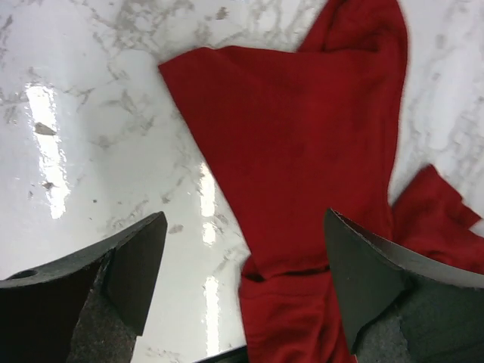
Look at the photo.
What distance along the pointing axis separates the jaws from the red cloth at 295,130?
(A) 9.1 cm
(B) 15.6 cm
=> A
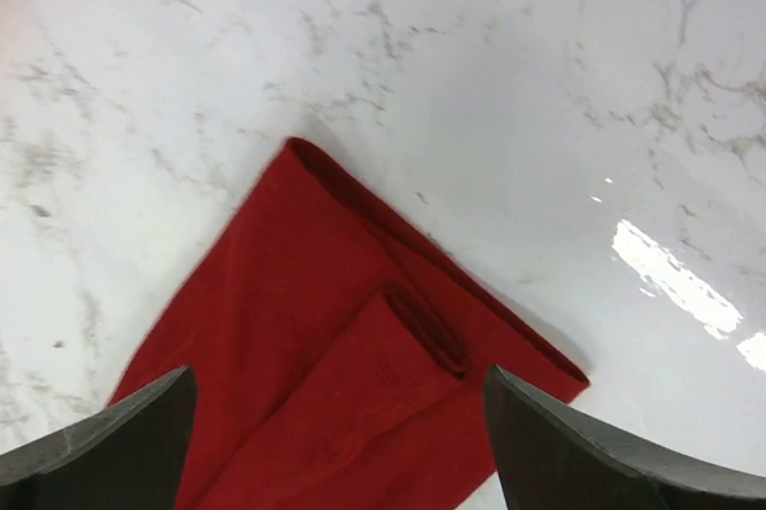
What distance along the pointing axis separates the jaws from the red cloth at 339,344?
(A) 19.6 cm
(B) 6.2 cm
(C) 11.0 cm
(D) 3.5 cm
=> B
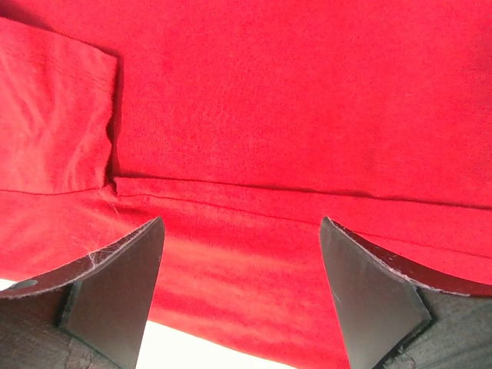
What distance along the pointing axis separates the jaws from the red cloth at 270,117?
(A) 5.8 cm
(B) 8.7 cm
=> B
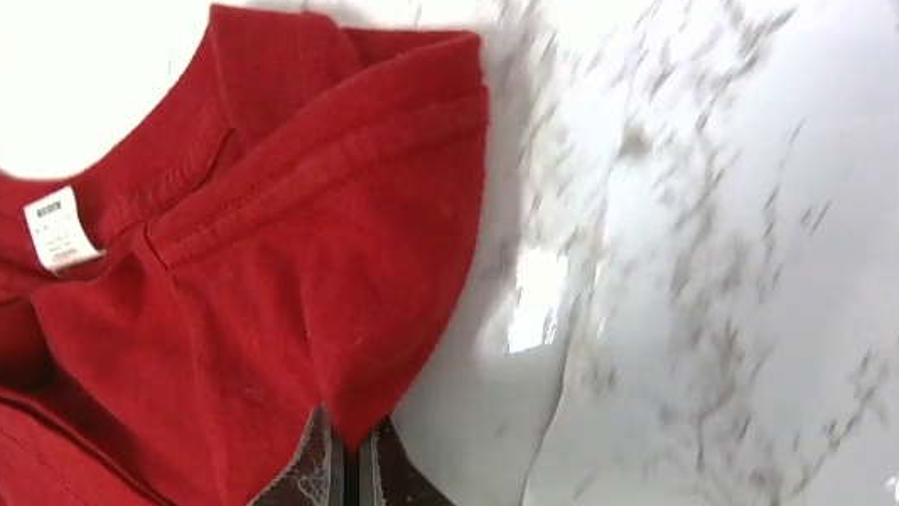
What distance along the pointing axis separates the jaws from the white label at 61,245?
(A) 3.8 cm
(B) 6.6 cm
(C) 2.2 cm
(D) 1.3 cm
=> B
